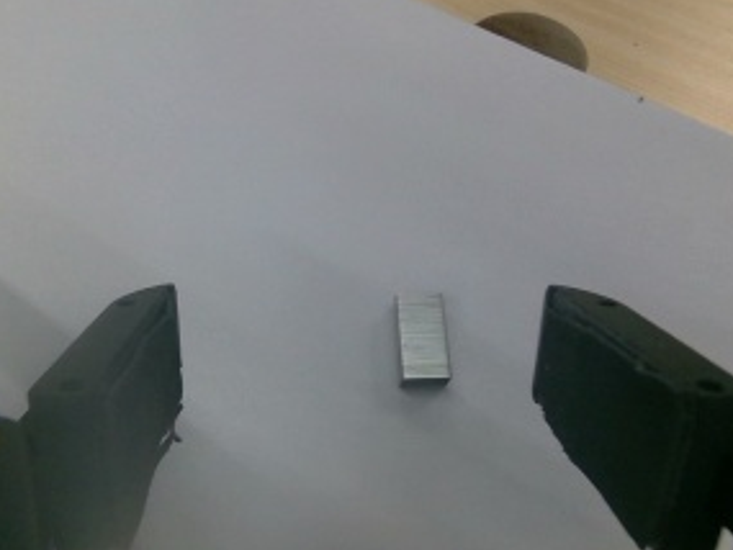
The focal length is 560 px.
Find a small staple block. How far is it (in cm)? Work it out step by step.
Location: (420, 309)
Edges: (420, 297), (427, 387)
Apparent span = √((427 − 420)² + (387 − 297)²) = 90 px
True span ≈ 2.4 cm
Depth = focal length × true span ÷ apparent span = 560 × 2.4 ÷ 90 = 14.9 cm
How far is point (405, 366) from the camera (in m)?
0.145
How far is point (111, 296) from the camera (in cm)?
16.6
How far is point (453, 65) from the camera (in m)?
0.195
